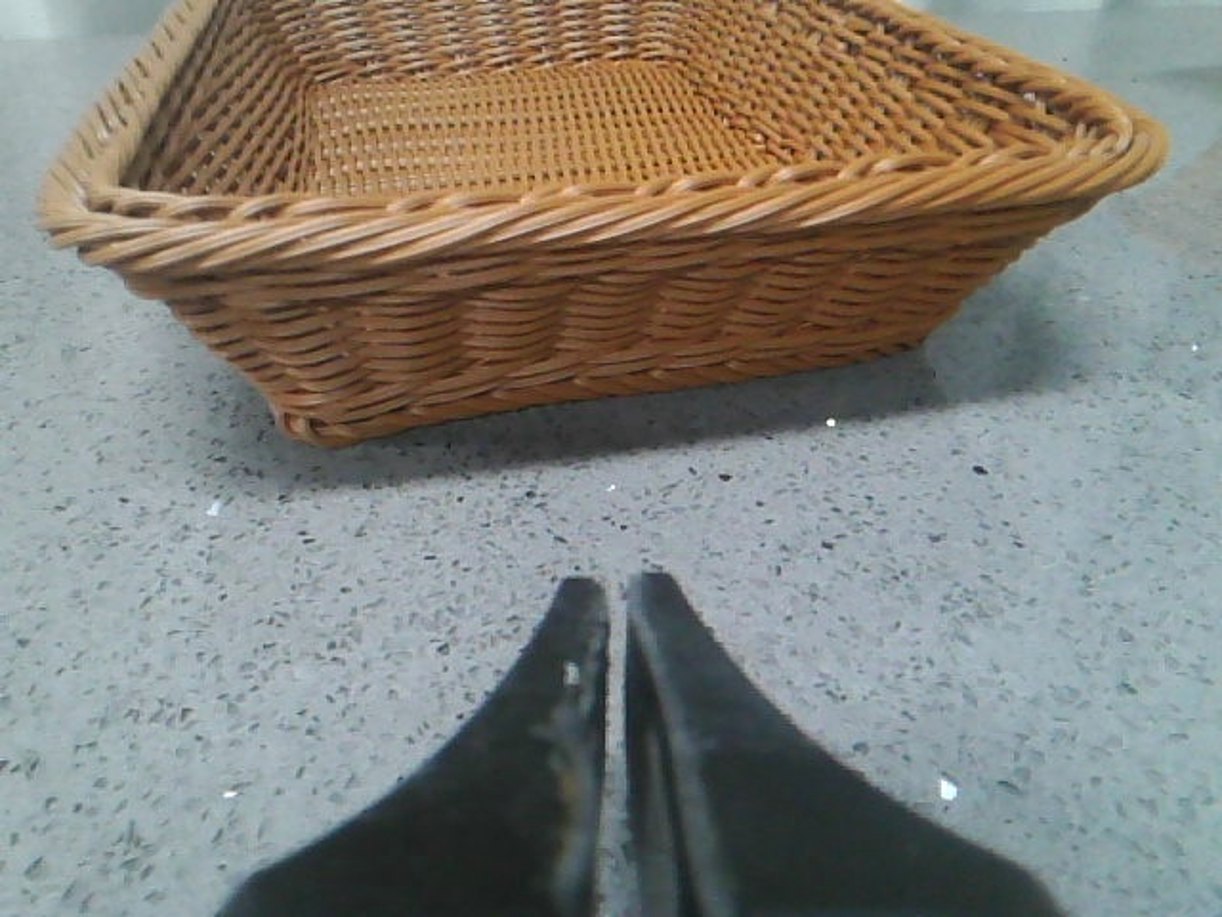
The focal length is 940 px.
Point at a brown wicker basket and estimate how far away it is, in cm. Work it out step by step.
Position in the image: (575, 211)
Opposite edges: (42, 223), (1068, 223)
Size in the image = 1068 − 42 = 1026 px
Physical size ≈ 20.7 cm
Distance from the camera = focal length × physical size ÷ size in the image = 940 × 20.7 ÷ 1026 = 19.0 cm
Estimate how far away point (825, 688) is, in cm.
16.6
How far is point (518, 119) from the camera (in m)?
0.39
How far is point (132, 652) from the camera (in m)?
0.17
